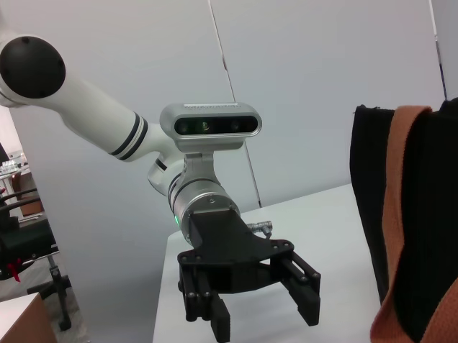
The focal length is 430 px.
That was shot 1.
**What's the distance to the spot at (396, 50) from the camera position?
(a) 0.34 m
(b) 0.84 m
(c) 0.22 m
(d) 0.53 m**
b

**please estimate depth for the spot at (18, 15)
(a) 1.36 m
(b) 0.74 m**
b

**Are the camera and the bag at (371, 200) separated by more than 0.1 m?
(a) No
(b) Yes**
b

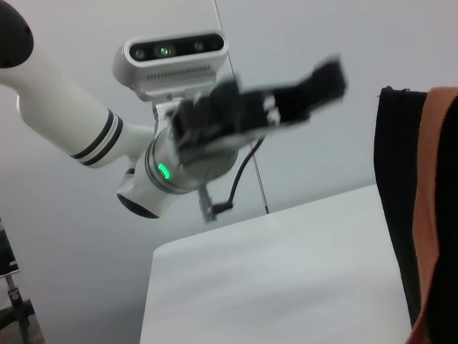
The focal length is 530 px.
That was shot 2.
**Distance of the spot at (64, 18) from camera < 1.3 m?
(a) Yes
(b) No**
a

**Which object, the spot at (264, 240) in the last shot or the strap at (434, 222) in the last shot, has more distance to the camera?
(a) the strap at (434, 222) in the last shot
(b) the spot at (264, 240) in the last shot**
b

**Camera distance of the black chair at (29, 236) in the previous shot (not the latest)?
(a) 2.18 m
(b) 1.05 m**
a

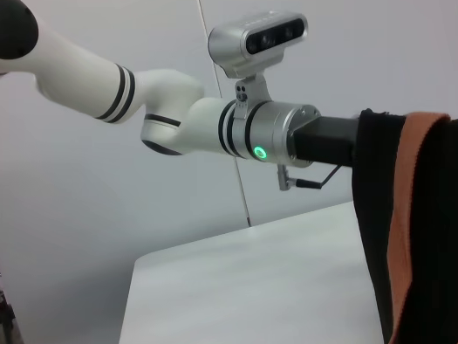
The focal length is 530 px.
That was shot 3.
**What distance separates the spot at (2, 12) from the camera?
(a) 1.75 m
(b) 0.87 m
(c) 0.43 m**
c

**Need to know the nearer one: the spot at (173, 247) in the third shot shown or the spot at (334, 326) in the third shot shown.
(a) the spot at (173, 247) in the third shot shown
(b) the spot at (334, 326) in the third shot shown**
b

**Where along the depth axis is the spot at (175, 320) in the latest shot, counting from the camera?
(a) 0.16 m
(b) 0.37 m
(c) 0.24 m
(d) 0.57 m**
d

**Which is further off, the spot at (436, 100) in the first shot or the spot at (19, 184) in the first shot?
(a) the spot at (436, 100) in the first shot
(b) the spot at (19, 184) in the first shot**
b

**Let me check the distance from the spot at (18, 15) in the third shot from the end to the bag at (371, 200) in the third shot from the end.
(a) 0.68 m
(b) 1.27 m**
a

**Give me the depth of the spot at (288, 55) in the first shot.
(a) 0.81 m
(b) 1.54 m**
a

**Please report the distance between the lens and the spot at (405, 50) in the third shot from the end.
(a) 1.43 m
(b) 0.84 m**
b

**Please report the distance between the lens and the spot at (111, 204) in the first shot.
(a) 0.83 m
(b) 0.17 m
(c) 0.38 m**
a

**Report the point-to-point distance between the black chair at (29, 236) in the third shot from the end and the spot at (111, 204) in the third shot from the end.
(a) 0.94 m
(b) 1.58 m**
b

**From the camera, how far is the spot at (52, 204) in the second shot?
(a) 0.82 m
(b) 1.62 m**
a

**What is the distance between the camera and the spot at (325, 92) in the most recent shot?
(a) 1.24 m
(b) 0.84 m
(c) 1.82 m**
b

